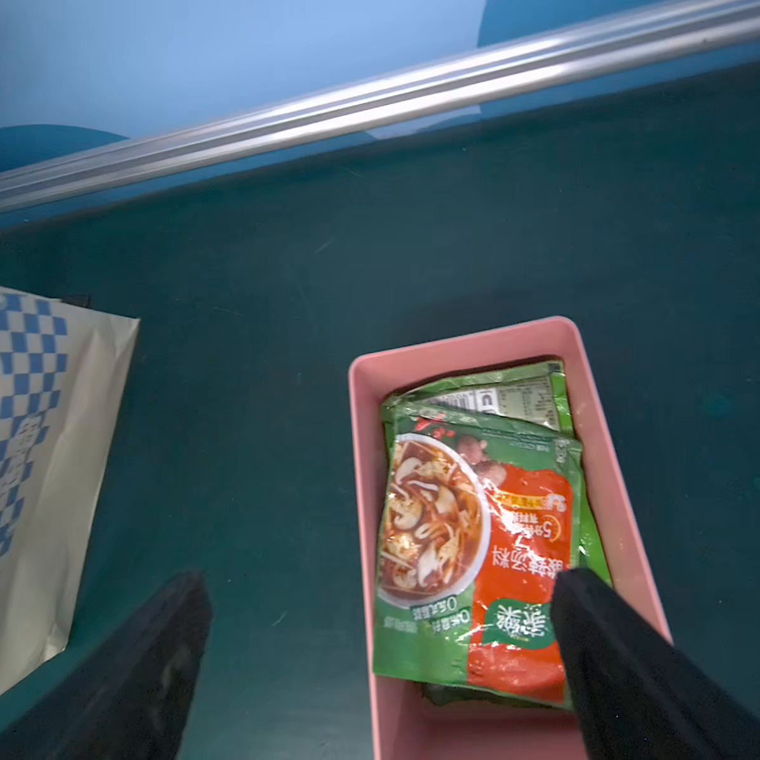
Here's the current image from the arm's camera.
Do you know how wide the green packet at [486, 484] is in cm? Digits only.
12.6

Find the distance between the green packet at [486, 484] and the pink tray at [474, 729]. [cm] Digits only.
14.6

